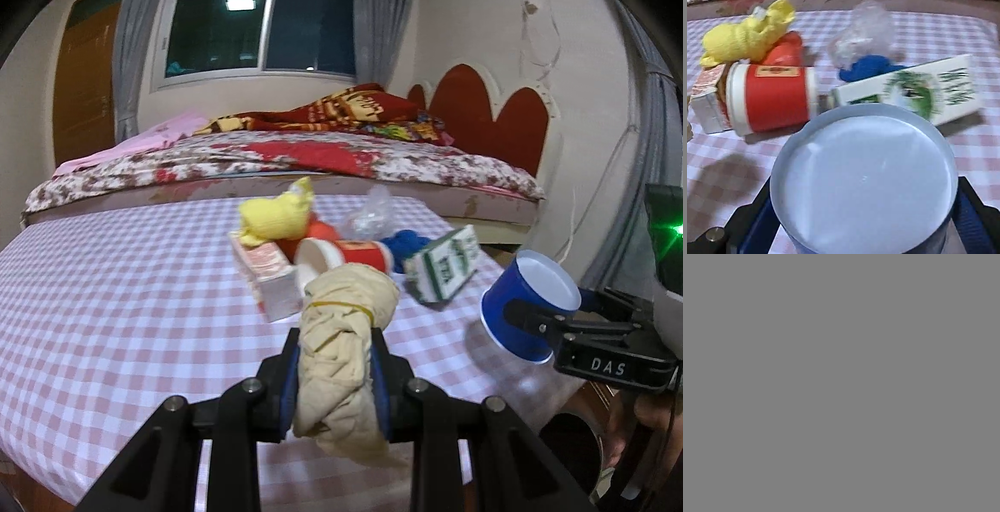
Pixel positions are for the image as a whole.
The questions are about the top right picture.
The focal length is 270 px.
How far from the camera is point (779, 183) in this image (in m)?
0.097

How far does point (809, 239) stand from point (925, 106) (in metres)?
0.160

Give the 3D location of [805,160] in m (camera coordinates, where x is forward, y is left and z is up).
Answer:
(0.103, 0.015, -0.013)

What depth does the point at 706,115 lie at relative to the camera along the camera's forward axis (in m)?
0.254

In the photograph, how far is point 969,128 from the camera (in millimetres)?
237

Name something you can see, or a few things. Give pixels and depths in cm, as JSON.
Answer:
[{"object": "blue paper cup", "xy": [863, 202], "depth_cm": 9.0}]

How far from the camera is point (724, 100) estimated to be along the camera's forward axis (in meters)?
0.259

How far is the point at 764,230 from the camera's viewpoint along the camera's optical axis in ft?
0.288

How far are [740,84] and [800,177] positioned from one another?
157 mm

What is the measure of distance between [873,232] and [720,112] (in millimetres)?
225

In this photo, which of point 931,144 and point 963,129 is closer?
point 931,144

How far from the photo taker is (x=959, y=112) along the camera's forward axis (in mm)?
217

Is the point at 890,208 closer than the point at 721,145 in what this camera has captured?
Yes

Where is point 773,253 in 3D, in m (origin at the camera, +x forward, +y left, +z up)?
(0.169, 0.050, -0.088)

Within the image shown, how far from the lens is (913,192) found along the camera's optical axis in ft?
0.295

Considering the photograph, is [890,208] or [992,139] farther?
[992,139]

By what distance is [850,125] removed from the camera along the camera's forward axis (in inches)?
4.37

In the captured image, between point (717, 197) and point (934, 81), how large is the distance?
20.9 centimetres
